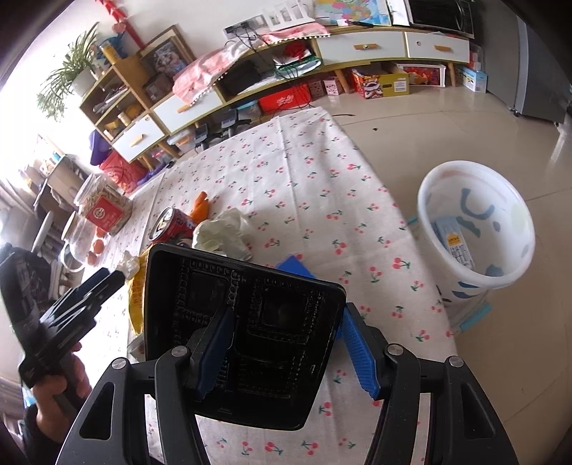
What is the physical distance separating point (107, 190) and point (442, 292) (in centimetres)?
68.7

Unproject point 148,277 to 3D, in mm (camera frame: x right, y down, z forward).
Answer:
(-79, 14, 106)

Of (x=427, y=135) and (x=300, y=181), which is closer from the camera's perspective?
(x=300, y=181)

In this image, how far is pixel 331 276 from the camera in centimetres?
21.1

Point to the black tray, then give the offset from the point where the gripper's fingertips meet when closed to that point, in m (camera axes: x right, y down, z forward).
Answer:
(243, 322), offset (-0.025, 0.002, -0.015)

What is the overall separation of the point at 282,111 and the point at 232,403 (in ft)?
4.117

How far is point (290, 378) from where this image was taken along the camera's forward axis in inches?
4.56

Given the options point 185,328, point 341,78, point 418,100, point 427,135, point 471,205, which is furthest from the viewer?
point 341,78

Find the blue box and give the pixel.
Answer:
[293,267]

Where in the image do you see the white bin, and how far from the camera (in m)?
[476, 229], 0.297 m

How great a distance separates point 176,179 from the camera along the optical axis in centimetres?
41.4

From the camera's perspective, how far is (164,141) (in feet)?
3.472

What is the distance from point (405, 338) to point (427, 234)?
0.118m

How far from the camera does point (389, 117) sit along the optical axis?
2.501 ft

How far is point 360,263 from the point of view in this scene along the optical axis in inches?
8.25

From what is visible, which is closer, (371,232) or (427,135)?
(371,232)

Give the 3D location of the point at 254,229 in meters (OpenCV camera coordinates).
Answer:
(-0.041, -0.028, 0.272)

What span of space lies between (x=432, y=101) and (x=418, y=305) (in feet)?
3.883

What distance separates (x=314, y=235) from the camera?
9.39 inches

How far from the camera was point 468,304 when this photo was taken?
0.294 m
